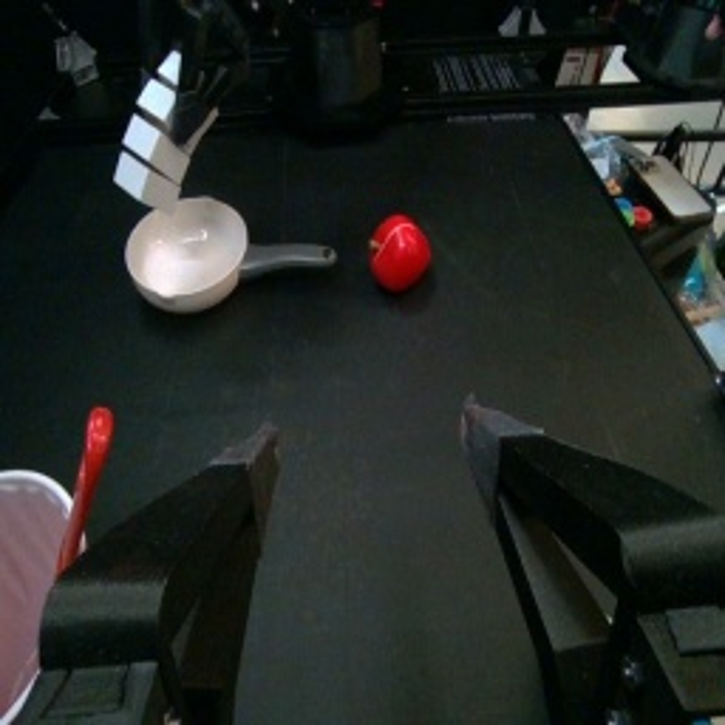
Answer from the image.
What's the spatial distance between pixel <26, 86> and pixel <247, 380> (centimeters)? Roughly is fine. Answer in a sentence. The actual distance between pixel <26, 86> and pixel <247, 380> is close to 54cm.
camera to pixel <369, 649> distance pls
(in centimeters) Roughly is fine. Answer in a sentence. The distance between the camera and pixel <369, 649> comes out to 29cm.
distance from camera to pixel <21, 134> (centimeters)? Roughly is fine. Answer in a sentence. The range from the camera to pixel <21, 134> is 61cm.
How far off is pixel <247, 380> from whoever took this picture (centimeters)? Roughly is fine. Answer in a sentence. In this image, the depth of pixel <247, 380> is roughly 40cm.
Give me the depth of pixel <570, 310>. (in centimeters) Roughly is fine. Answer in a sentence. The depth of pixel <570, 310> is 44cm.
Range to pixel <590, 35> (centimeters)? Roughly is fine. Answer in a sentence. The estimated depth of pixel <590, 35> from the camera is 74cm.
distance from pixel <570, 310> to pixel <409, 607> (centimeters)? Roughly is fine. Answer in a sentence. The distance separating pixel <570, 310> and pixel <409, 607> is roughly 28cm.
